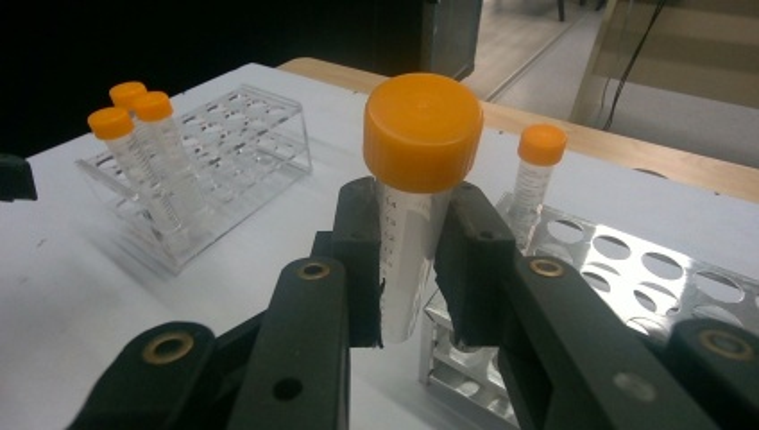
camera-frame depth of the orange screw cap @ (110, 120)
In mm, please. Roughly 219 millimetres from the viewpoint.
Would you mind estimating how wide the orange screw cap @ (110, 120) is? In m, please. My estimate is 0.020 metres.
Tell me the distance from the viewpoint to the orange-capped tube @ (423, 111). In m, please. Its depth is about 0.068 metres.
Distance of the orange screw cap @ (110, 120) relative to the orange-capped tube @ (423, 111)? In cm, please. Approximately 22.4 centimetres.
